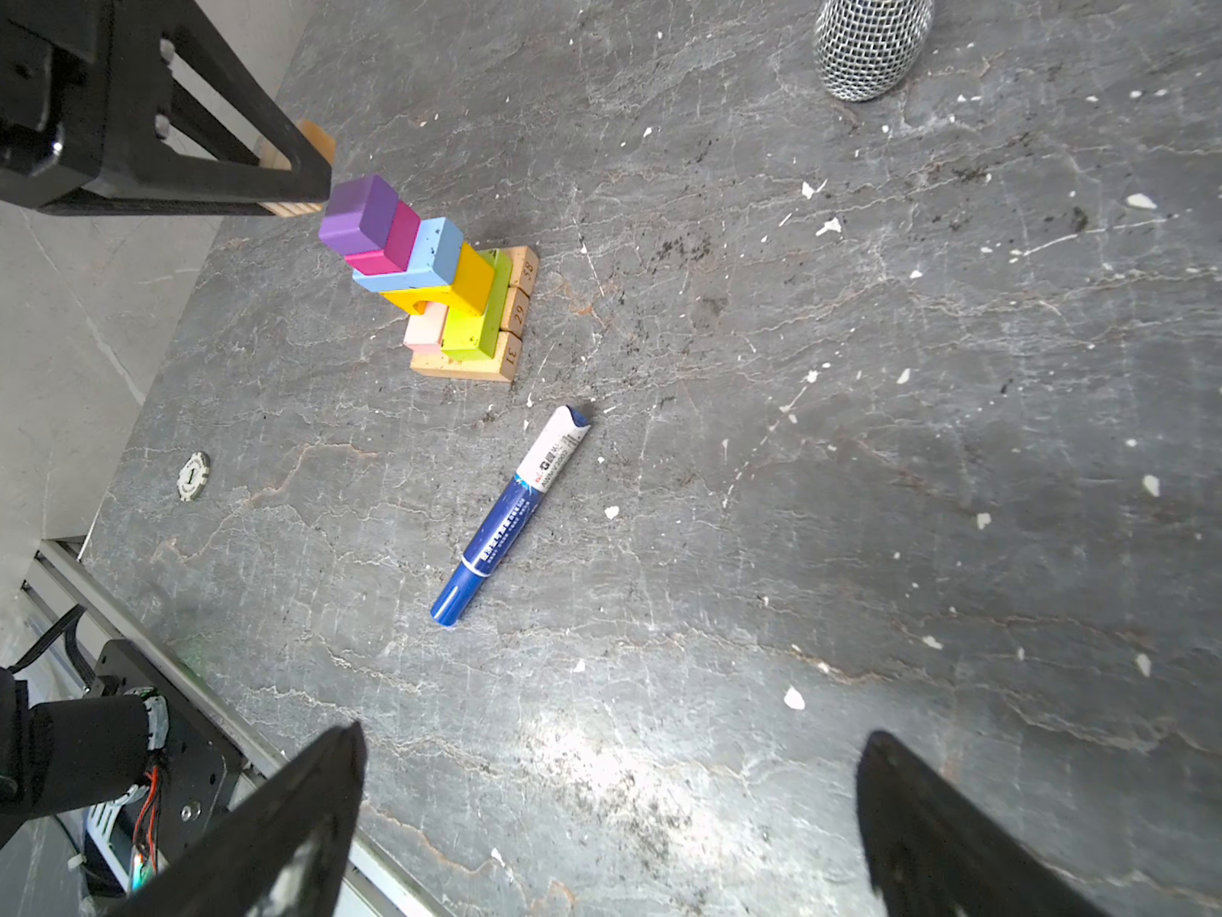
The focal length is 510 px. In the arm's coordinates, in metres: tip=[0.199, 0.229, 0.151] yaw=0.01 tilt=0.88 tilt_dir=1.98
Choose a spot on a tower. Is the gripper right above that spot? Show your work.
Tower: pixel (456, 286)
Going straight down, the gripper lands at: (748, 688)
Gap right in the image ≈ -0.124 m
Gap up in the image ≈ 0.185 m
Image right, in the arm's axes = (cos(yaw), sin(yaw)) = (cos(0.01), sin(0.01)) = (1.000, 0.010)
Image up, in the arm's axes = (-sin(yaw), cos(yaw)) = (-0.010, 1.000)
Move = gap right × image right + gap up × image up = -0.124 × (1.000, 0.010) + 0.185 × (-0.010, 1.000) = (-0.126, 0.184) m
New position = tip + move = (0.199, 0.229) + (-0.126, 0.184) = (0.073, 0.413) m
Distance to move = √((-0.126)² + 0.184²) = 0.223 m
Lined up (within 0.02 m)? 0.223 ≥ 0.02, so no
